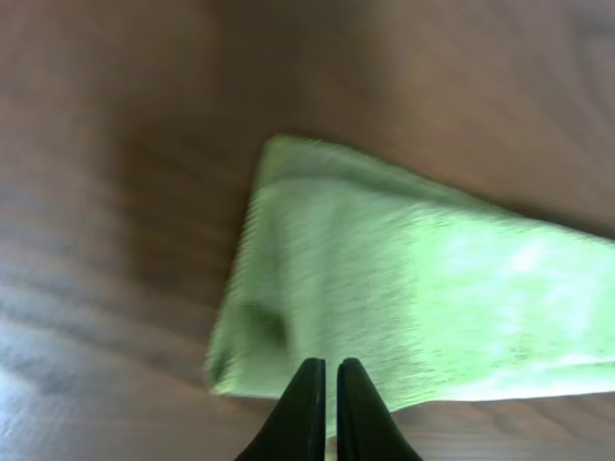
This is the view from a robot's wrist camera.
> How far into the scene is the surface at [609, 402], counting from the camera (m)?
0.334 meters
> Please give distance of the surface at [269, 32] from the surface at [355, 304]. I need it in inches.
4.7 inches
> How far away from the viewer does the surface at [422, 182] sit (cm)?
20.1 centimeters
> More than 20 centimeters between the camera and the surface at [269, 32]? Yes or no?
no
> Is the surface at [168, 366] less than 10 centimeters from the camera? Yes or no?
no
